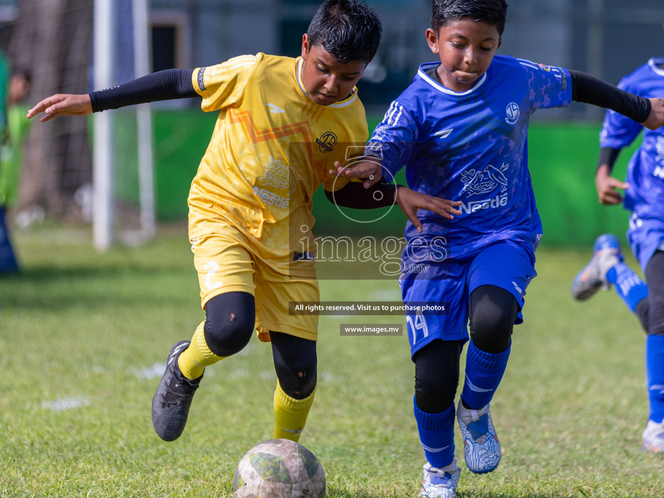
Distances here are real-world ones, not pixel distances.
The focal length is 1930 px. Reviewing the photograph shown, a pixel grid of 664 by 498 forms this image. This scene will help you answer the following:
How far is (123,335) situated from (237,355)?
1158 millimetres

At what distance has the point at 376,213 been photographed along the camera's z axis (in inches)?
972

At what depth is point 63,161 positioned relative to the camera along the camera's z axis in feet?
95.6

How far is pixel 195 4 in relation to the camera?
2643cm

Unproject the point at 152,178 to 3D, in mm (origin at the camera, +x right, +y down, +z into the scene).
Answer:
(-2339, -911, 25171)

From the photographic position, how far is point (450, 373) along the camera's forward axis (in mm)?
6992

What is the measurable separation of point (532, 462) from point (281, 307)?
64.3 inches

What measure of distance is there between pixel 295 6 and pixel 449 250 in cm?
1945

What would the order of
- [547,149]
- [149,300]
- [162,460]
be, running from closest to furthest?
[162,460] < [149,300] < [547,149]

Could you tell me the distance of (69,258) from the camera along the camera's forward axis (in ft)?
68.7

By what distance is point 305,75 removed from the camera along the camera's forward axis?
713 cm

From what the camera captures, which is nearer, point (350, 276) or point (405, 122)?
point (405, 122)

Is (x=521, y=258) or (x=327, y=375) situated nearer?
(x=521, y=258)

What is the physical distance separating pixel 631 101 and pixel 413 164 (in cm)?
89

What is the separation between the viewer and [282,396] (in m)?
7.47

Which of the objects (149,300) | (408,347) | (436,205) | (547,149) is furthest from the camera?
(547,149)

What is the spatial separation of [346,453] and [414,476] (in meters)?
0.67

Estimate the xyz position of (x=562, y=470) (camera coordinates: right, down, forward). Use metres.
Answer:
(0.95, 0.92, 8.00)

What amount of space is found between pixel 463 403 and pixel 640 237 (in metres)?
2.49

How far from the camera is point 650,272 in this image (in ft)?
30.4

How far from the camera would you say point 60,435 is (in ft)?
28.2

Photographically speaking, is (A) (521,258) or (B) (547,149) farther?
(B) (547,149)

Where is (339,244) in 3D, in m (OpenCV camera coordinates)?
(0.05, -0.03, 13.83)
